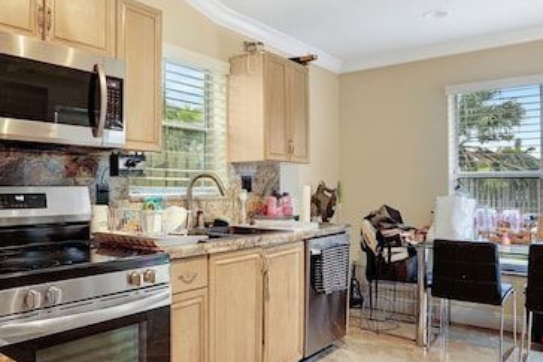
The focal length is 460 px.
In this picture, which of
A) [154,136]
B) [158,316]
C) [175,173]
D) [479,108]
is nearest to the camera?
[158,316]

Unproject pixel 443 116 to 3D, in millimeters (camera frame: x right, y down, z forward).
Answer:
(1650, -630, 4939)

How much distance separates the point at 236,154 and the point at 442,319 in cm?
229

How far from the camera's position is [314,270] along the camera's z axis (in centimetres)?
323

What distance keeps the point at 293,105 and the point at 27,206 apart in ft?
7.94

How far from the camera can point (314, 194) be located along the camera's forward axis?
15.8ft

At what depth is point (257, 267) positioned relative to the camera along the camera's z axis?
106 inches

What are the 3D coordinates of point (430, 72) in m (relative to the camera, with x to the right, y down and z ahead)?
(1.55, -1.09, 5.02)

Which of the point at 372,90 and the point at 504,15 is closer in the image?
the point at 504,15

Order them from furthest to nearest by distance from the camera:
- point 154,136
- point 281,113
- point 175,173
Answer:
point 281,113
point 175,173
point 154,136

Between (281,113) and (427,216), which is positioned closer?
(281,113)

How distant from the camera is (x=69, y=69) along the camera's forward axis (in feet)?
6.35

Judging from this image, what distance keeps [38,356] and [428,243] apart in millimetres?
3151

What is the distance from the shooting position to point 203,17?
137 inches

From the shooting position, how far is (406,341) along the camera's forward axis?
3.97 meters

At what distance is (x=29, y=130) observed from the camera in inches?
69.9

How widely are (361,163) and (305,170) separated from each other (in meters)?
0.91

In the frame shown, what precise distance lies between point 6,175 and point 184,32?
5.65ft

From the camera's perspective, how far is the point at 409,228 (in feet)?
14.5

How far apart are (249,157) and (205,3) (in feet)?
3.95

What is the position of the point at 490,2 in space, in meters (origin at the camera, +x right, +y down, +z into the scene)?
(1.63, -1.37, 3.92)

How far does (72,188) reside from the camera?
2238 mm

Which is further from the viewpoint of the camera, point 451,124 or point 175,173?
point 451,124
